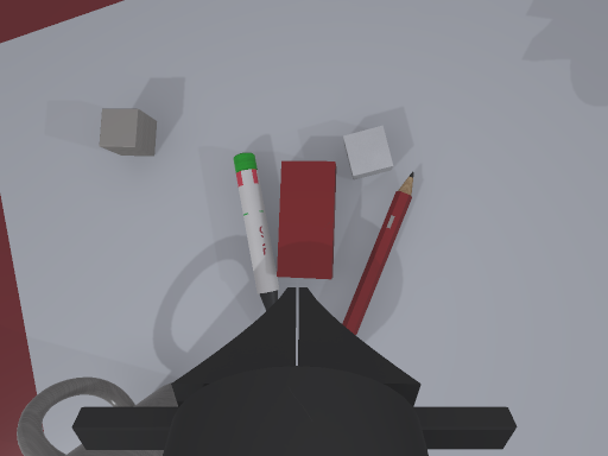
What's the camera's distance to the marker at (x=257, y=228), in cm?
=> 24.6 cm
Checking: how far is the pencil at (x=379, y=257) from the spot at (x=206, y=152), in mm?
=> 139 mm
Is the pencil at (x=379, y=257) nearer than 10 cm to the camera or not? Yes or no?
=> no
